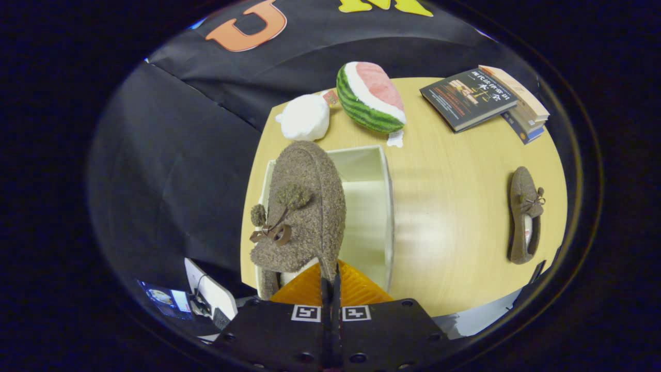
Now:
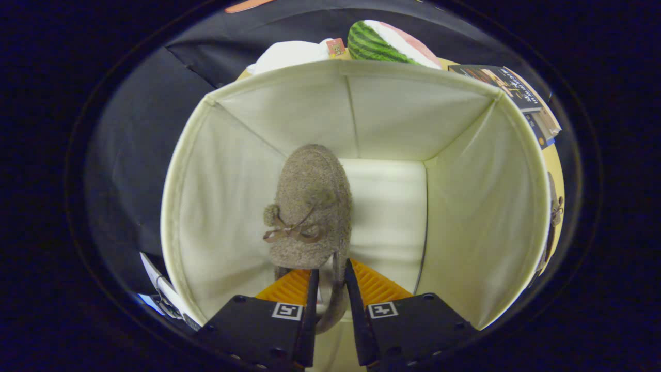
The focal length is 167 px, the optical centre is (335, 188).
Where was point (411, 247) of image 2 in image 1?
[381, 231]
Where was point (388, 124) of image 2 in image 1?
[349, 166]
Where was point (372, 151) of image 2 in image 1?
[353, 177]
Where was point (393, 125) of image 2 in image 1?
[352, 166]
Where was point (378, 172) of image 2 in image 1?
[360, 188]
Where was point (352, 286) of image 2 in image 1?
on the gripper
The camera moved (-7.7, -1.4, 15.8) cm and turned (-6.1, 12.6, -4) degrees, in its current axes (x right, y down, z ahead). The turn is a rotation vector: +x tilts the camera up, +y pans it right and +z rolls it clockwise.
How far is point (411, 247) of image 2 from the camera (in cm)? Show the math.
In image 1: (381, 231)
Lens distortion: too large to triangulate
Estimated depth ≈ 17.4 cm
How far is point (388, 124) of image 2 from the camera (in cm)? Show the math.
In image 1: (349, 166)
Lens distortion: too large to triangulate
Estimated depth ≈ 12.3 cm
